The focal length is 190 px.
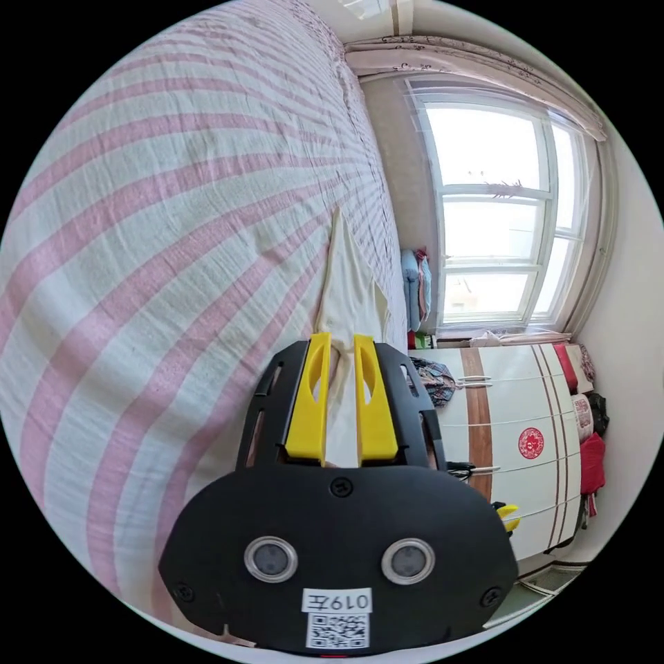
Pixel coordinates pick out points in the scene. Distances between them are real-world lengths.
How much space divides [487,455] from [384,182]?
3064mm

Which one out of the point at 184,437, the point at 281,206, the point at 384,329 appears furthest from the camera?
the point at 384,329

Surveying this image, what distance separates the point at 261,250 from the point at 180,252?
0.263 ft

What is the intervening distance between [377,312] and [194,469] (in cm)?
58.7

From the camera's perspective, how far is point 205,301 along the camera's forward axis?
0.372 ft

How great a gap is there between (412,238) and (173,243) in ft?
8.49

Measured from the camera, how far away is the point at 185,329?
10.0 centimetres

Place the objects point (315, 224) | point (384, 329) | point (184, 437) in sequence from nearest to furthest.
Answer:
1. point (184, 437)
2. point (315, 224)
3. point (384, 329)

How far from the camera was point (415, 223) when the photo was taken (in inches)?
79.03

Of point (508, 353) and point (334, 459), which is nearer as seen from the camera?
point (334, 459)

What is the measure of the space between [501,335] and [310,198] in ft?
13.31

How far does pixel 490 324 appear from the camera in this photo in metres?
2.91

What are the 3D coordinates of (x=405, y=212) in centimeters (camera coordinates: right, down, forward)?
(83.1, -144.0, 192.7)

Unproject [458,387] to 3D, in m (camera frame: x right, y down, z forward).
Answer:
(1.803, 0.747, 2.435)

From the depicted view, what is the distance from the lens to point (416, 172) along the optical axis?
157.5cm

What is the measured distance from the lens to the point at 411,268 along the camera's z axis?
73.45 inches

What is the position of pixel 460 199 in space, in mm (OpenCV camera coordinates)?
(1642, -1770, 1837)

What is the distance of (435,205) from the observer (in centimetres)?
181.8

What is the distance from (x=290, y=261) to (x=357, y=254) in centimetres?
29.0

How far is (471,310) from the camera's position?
3.10 meters

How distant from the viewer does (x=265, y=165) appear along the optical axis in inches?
5.82

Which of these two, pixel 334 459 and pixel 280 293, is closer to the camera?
pixel 280 293
